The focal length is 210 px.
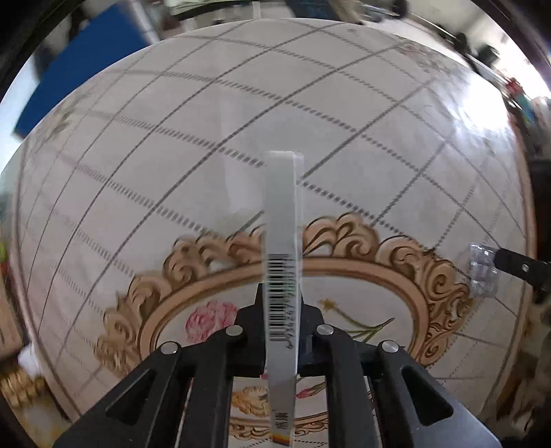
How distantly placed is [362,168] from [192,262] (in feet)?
0.486

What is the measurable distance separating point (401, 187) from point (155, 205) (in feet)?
0.652

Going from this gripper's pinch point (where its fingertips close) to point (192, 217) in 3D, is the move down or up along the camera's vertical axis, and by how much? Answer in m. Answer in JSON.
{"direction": "up", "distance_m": 0.047}

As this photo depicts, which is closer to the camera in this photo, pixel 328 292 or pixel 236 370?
pixel 236 370

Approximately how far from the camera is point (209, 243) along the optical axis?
0.474 feet

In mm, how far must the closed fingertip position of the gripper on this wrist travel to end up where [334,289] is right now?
41

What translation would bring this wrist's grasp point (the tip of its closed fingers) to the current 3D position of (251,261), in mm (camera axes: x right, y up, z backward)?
(-18, 16, -13)

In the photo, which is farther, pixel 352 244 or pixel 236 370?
pixel 352 244

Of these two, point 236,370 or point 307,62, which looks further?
point 307,62

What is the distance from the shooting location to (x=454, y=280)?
147mm

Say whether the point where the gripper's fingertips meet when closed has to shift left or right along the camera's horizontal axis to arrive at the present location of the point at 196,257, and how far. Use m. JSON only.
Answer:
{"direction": "left", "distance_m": 0.058}

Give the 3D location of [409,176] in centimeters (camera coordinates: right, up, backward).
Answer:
(11.6, 5.0, -15.4)

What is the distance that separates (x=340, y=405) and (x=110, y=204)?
200mm

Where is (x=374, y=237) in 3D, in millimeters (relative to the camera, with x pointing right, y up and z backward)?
(71, -3, -143)

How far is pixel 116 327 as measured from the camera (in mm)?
137

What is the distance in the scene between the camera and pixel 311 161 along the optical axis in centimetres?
15.2

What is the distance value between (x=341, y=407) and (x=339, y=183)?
0.141 m

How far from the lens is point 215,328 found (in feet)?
0.456

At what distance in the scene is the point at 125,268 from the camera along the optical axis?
13.8 cm

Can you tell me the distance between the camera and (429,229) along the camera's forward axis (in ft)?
0.497

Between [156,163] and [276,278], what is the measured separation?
0.146 m

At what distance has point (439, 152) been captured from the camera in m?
0.157

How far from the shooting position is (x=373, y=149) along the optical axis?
15.4 centimetres

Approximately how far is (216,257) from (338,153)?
0.396 ft

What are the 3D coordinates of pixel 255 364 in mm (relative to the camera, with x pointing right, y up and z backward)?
(-7, -44, -61)
